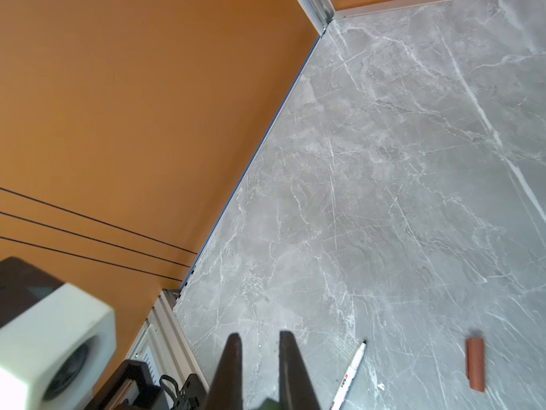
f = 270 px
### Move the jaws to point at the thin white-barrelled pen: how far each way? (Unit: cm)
10.2 cm right, then 23.9 cm down

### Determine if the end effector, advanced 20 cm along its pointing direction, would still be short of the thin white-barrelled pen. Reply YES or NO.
NO

